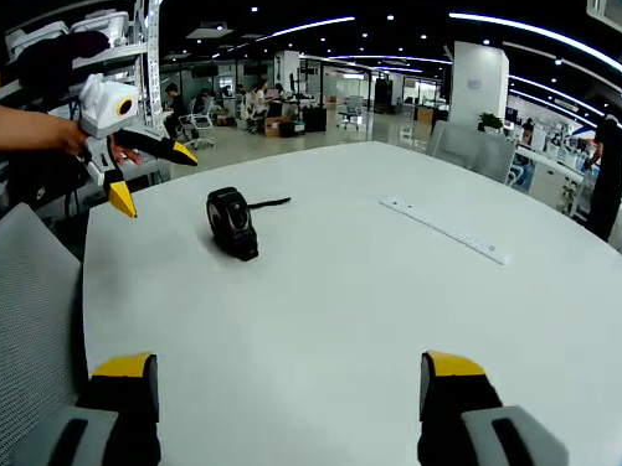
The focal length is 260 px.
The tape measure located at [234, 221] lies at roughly 35.1 cm from the camera.
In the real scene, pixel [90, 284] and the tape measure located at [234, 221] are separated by 25.1 cm, point to point.
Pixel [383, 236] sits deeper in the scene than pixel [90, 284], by 15.2 cm.
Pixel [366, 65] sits 524.6 cm from the camera.
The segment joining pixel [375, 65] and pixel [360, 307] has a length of 655.3 cm.
